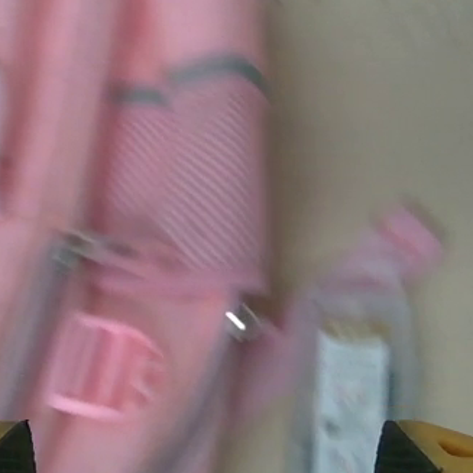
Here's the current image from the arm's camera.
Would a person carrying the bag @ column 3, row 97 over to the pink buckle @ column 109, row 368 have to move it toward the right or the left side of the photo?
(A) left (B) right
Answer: B
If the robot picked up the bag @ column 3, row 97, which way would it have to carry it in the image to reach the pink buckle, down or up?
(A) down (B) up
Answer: A
